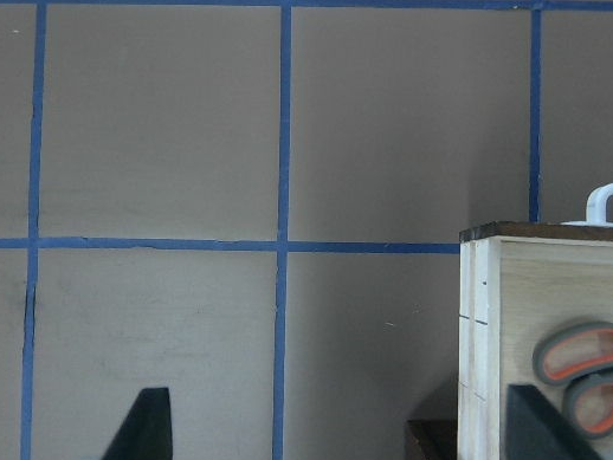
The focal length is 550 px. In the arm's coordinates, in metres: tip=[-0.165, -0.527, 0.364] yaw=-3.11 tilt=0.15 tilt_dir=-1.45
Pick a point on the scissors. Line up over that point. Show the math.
Scissors: at (608, 364)
Spot straight below the gripper: (310, 278)
Error right in the picture ≈ 0.211 m
Error up in the picture ≈ -0.052 m
Picture right, in the arm's axes = (cos(yaw), sin(yaw)) = (cos(-3.11), sin(-3.11)) = (-1.000, -0.032)
Picture up, in the arm's axes = (-sin(yaw), cos(yaw)) = (0.032, -1.000)
Move = error right × picture right + error up × picture up = 0.211 × (-1.000, -0.032) + (-0.052) × (0.032, -1.000) = (-0.213, 0.045) m
Target = tip + move = (-0.165, -0.527) + (-0.213, 0.045) = (-0.378, -0.482) m
Length of the move = √((-0.213)² + 0.045²) = 0.218 m
Lined up to begin with (within 0.02 m)? 0.218 ≥ 0.02, so no
